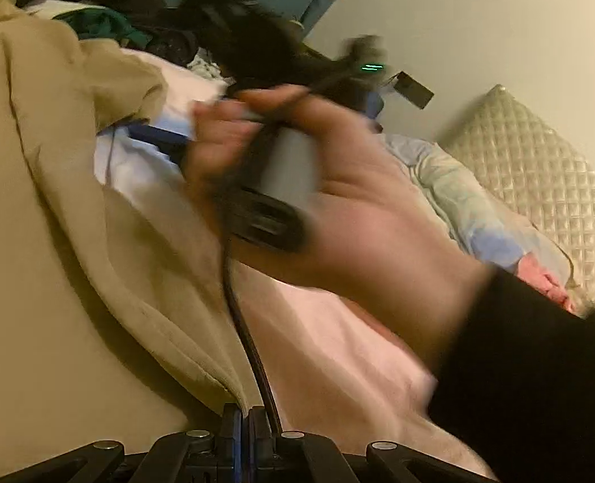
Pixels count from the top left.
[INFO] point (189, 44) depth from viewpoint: 116 centimeters
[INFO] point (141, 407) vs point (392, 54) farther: Point (392, 54)
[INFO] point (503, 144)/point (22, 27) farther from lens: Point (503, 144)
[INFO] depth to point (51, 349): 16 centimeters
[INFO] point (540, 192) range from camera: 129 centimeters
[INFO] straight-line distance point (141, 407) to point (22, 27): 41 centimeters
